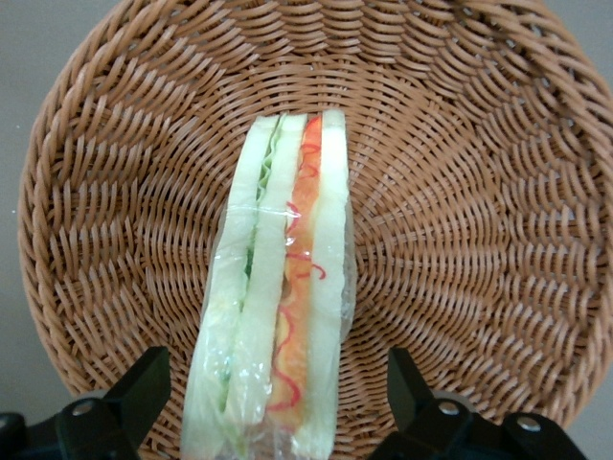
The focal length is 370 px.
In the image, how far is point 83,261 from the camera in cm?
20.1

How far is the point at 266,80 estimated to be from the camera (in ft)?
0.660

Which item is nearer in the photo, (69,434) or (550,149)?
(69,434)

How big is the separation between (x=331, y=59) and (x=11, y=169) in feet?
0.677

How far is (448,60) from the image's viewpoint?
0.176 metres

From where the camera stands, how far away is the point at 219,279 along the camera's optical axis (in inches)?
5.33

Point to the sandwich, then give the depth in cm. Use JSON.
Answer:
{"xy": [278, 306], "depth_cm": 12.8}

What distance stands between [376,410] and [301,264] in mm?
150

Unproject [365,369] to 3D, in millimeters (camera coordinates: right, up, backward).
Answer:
(35, -84, -231)

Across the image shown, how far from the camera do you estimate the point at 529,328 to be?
20.0cm

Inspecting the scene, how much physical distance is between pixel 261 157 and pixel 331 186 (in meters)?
0.035

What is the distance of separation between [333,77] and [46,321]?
0.196 m

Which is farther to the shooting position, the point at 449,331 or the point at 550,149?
the point at 449,331

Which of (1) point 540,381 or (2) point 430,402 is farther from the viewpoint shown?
(1) point 540,381

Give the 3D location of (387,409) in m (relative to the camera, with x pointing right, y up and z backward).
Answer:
(0.049, -0.110, -0.233)

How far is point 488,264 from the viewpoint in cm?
21.0

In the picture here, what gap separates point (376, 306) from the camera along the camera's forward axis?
8.69 inches

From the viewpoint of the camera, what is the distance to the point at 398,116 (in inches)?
7.84
